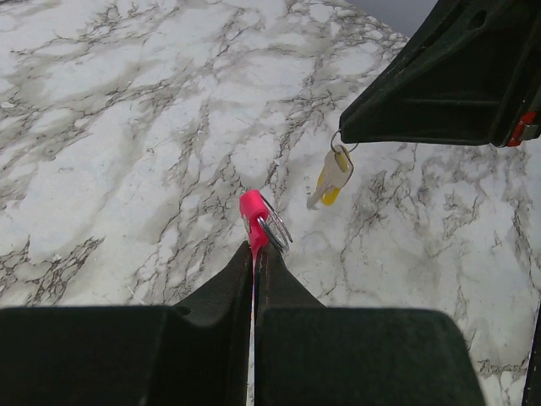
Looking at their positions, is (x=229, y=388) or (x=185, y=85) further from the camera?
(x=185, y=85)

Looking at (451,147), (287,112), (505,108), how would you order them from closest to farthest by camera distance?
(505,108)
(287,112)
(451,147)

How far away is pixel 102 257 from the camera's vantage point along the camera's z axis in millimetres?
277

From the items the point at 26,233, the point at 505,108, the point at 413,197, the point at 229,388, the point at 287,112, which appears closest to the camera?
the point at 229,388

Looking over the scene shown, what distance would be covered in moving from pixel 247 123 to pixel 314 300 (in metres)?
0.329

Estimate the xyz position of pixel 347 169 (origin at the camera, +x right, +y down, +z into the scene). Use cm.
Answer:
(4.5, -2.3, 20.3)

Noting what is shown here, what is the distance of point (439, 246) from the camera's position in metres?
0.352

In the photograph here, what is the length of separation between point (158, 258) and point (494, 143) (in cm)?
25.8

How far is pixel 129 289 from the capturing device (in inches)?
10.59

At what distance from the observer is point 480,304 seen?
0.327 m

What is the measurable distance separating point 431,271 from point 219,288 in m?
0.305

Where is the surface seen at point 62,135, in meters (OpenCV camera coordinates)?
(-0.211, -0.072, 0.328)

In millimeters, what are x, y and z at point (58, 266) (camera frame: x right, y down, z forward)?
(-175, 48, 267)

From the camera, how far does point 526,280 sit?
353 mm

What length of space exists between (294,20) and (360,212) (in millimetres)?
341

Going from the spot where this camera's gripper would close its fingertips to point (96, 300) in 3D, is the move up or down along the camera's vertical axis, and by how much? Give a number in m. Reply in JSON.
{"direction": "down", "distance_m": 0.055}

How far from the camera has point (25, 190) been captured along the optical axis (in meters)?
0.293

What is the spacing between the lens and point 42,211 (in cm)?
28.6

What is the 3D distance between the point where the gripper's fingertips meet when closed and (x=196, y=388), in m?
0.104

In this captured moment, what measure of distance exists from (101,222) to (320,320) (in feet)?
0.997

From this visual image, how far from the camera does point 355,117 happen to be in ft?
0.594

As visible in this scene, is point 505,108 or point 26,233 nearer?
point 505,108

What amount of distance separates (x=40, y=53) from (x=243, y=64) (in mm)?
236

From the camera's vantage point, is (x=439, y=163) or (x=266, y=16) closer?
(x=439, y=163)

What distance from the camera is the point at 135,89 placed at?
14.86 inches

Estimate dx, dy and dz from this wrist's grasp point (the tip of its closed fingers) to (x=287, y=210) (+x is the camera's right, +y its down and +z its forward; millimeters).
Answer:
(22, -16, 188)

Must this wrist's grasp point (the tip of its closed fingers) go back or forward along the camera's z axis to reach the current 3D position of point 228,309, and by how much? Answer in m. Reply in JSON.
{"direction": "back", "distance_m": 0.075}
